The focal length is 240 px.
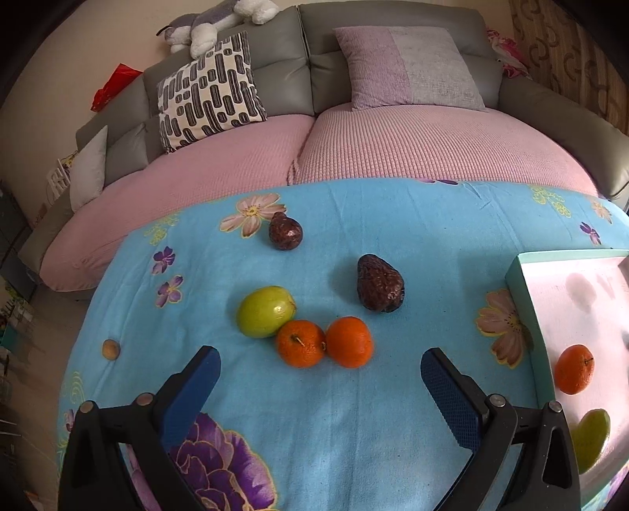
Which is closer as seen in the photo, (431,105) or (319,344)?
(319,344)

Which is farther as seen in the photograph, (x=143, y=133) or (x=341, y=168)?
(x=143, y=133)

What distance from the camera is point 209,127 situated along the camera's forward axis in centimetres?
59.7

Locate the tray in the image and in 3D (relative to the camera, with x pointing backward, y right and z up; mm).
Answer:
(525, 291), at (-138, 163, -11)

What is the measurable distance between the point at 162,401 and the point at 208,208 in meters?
0.320

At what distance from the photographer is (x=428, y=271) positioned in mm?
202

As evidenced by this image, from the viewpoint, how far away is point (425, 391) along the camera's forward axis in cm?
14.3

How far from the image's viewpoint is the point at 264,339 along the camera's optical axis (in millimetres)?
192

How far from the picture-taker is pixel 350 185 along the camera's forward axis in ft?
0.959

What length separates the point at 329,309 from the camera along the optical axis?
198 millimetres

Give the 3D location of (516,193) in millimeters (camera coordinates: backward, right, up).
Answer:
(-241, 280, 119)

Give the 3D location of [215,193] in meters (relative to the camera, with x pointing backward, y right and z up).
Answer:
(-0.399, -0.191, 0.154)

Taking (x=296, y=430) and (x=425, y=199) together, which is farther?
(x=425, y=199)

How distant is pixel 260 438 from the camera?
140 mm

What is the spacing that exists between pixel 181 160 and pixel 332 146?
0.445 m

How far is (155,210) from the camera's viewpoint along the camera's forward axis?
1.386 feet

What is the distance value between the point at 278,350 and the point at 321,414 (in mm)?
56

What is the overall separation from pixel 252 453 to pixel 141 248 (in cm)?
33.7
